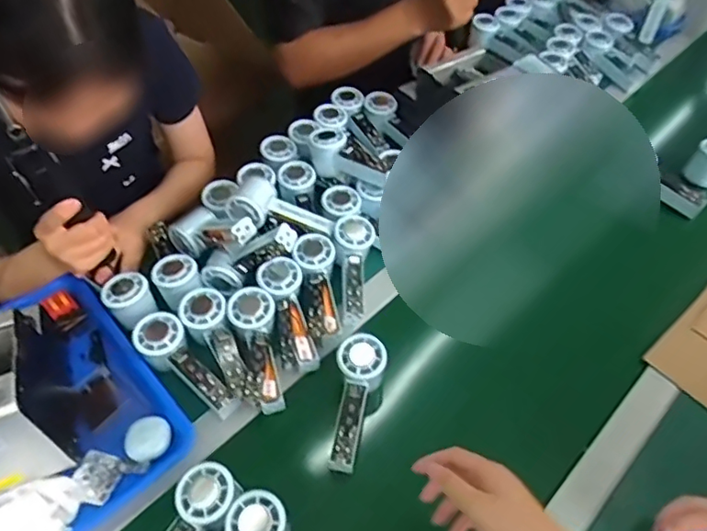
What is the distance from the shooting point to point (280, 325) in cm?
67.1

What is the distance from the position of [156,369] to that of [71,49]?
1.195ft

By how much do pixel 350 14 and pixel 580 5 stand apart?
0.574m

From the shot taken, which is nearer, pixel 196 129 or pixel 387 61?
pixel 196 129

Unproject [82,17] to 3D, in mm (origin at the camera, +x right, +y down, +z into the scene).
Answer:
(-261, -238, 519)

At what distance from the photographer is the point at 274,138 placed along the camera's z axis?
853 mm

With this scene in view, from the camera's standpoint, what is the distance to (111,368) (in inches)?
26.10

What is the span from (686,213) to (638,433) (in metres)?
0.371

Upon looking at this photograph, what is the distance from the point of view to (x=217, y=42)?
149.8 centimetres

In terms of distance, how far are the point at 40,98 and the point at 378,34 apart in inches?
22.18

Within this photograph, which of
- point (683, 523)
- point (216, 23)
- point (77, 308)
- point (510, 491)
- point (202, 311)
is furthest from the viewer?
point (216, 23)

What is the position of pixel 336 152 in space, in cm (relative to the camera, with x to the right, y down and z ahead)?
(-2.5, -16.6, 78.8)

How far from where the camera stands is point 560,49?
1031mm

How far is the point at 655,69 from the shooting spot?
3.613 feet

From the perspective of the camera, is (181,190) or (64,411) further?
(181,190)

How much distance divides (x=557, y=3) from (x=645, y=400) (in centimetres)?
86.8

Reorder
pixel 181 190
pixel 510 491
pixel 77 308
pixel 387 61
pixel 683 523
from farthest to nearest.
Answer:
pixel 387 61, pixel 181 190, pixel 77 308, pixel 683 523, pixel 510 491

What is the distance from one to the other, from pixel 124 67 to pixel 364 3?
50.5 centimetres

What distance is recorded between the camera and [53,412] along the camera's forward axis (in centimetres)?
62.1

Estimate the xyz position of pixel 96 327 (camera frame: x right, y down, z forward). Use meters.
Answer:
(-0.335, 0.081, 0.704)

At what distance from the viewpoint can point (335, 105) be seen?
2.982ft

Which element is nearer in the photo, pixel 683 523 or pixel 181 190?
pixel 683 523

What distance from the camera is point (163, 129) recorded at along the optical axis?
0.895 meters
